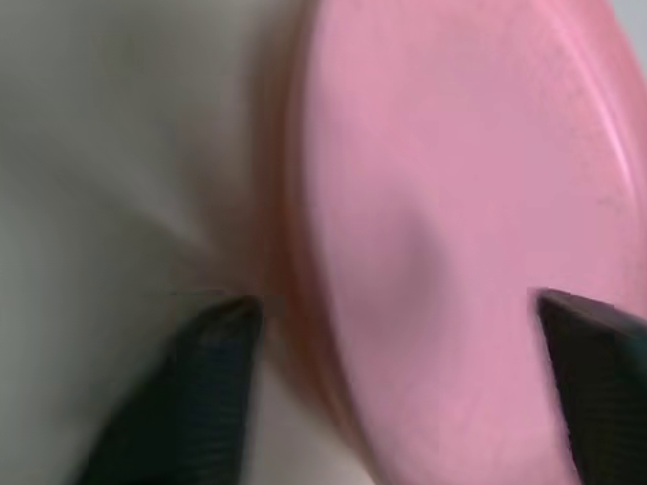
Please estimate how far the surface at (434, 332) lies from the surface at (439, 226). Round it.
3 centimetres.

Can you see whether the surface at (439, 237) or the surface at (110, 238) is farther from the camera?
[A] the surface at (110, 238) [B] the surface at (439, 237)
[B]

Find out if the surface at (439, 226) is farther than 20 centimetres from the camera
[A] Yes [B] No
[B]

Which of the two, the surface at (434, 332) or the surface at (194, 47), is further from the camera?
[A] the surface at (194, 47) [B] the surface at (434, 332)
[B]

Checking: how far is the surface at (551, 120) from my camera right now?
[A] 19 centimetres [B] 35 centimetres
[A]

